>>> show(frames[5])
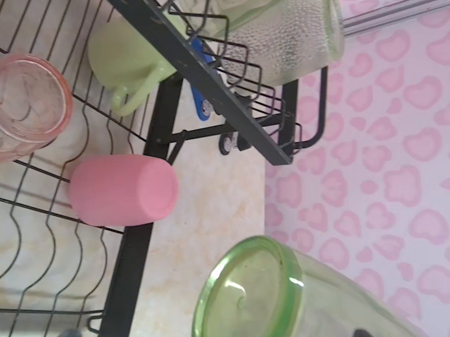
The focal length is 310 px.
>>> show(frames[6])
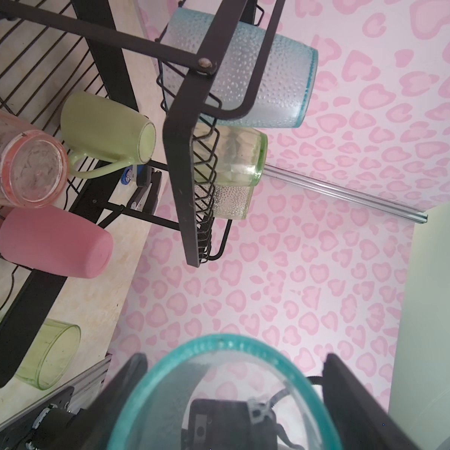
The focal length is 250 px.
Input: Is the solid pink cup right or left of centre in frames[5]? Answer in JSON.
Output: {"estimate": "left"}
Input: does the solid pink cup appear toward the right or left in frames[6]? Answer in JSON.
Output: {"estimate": "left"}
